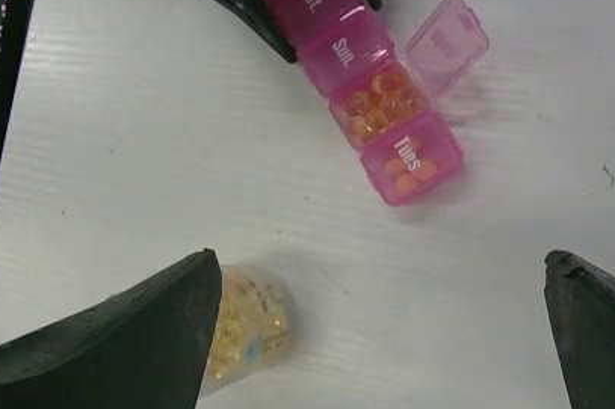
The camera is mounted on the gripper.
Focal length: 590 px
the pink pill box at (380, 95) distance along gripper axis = 11.6 cm
